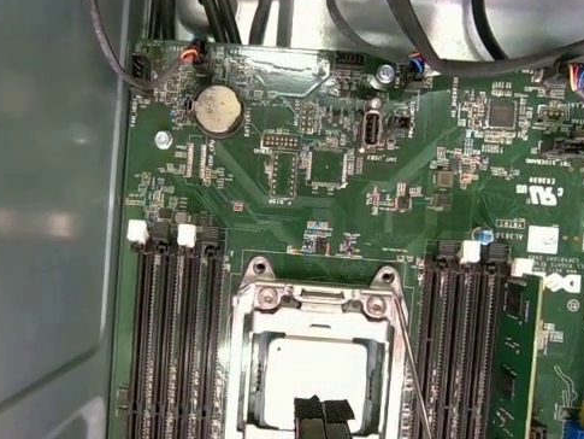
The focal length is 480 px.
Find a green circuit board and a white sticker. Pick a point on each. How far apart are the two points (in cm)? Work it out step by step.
Green circuit board: pixel (290, 191), depth ≈ 20.8 cm
White sticker: pixel (542, 238), depth ≈ 20.6 cm
Gap across the image ≈ 11.2 cm
Depth gap = 20.8 - 20.6 = 0.2 cm
Total distance = sqrt(gap across the image^2 + depth gap^2) = sqrt(11.2^2 + 0.2^2) = 11.2 cm
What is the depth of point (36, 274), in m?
0.150
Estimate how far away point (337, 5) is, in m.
0.220
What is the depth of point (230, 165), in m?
0.209
